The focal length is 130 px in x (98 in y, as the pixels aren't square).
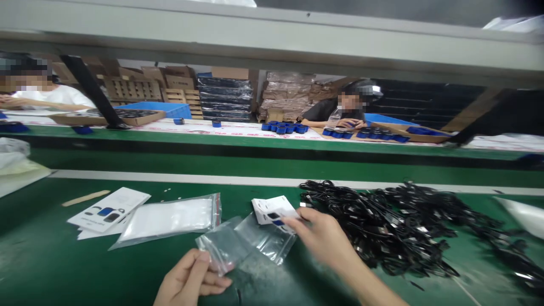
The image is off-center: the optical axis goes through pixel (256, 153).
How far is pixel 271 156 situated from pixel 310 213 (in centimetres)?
46.6

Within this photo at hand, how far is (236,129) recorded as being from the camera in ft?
2.882

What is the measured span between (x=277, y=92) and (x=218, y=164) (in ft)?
10.405

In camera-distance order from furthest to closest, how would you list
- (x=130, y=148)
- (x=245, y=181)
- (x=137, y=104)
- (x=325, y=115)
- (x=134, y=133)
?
1. (x=137, y=104)
2. (x=325, y=115)
3. (x=134, y=133)
4. (x=130, y=148)
5. (x=245, y=181)

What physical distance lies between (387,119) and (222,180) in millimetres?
1891

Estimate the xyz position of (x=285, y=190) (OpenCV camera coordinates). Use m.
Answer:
(0.088, 0.150, 0.402)

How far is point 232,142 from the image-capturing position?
0.689 metres

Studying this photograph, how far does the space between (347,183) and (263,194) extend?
0.297 m

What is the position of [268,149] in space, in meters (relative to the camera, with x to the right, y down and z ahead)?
(0.056, -0.020, 0.655)

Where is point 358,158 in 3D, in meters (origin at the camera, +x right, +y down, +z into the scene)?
(0.549, 0.037, 0.718)

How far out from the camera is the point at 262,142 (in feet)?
2.402

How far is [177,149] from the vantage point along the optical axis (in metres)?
0.632

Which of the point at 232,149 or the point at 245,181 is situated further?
the point at 232,149

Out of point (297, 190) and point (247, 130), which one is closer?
point (297, 190)

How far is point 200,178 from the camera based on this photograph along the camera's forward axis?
396 mm

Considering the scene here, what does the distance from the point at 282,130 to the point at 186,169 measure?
23.91 inches

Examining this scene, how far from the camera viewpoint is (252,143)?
691 mm

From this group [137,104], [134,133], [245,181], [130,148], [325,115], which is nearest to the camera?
[245,181]

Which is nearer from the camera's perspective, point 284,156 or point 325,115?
point 284,156

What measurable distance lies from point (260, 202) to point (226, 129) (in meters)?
0.670

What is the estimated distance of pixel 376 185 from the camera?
44.3 centimetres

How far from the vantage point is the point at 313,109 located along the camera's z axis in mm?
1074

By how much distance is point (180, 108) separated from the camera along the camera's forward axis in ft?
4.470
